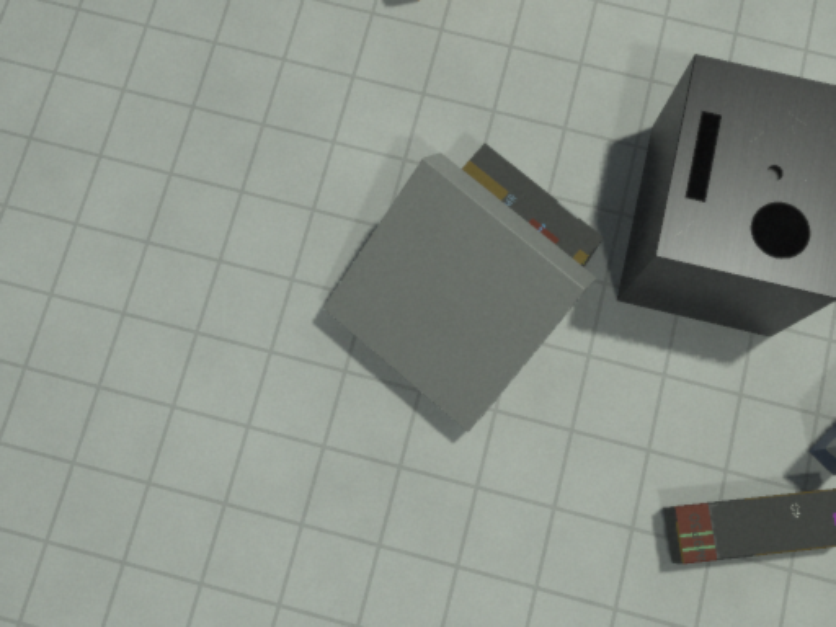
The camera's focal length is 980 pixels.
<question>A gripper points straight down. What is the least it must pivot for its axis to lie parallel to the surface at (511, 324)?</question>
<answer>54 deg</answer>
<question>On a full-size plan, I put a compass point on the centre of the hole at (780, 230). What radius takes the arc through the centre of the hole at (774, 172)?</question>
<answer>2.4 cm</answer>
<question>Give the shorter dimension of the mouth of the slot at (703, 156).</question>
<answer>0.8 cm</answer>
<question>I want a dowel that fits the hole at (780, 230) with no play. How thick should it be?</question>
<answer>2.4 cm</answer>
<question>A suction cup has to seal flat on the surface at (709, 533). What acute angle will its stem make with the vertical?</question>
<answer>0 deg</answer>
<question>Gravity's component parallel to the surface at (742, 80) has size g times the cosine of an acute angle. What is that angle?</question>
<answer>90 deg</answer>
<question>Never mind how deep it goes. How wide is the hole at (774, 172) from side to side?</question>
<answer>0.7 cm</answer>
